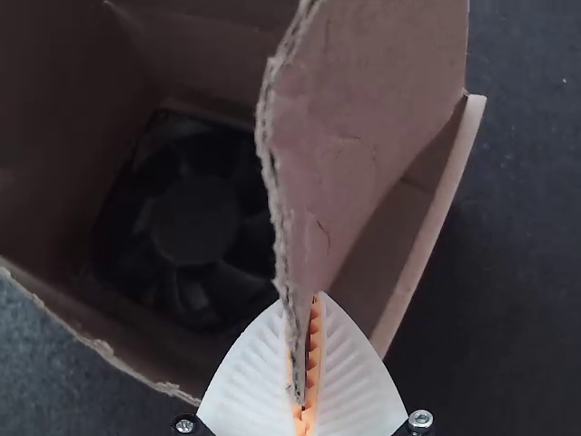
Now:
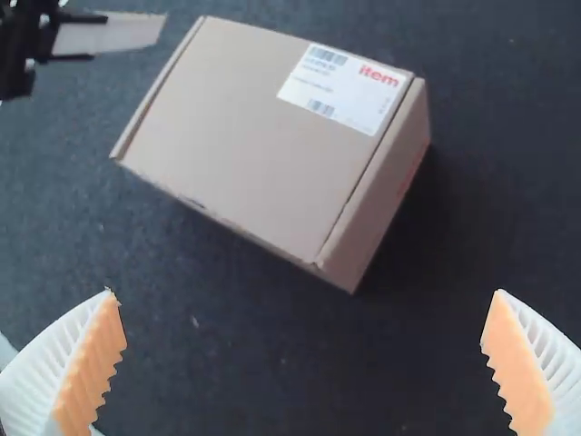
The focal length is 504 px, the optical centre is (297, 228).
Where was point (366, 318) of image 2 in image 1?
out of view
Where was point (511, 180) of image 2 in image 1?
[564, 292]
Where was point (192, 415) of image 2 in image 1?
out of view
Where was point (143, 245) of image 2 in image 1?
[16, 333]
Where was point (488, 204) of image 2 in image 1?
[530, 330]
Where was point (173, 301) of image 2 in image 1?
[53, 422]
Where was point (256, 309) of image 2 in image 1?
out of view
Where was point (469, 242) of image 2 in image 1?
[498, 388]
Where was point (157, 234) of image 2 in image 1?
[33, 321]
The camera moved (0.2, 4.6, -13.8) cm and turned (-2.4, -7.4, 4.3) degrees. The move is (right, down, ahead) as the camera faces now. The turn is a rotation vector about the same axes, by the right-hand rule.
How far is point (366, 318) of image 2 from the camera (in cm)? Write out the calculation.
Match in image 1: out of view, so can't triangulate
Estimated depth ≈ 33.2 cm
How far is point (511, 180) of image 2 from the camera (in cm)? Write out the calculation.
Match in image 1: (564, 292)
Lens distortion: too large to triangulate
Estimated depth ≈ 32.7 cm
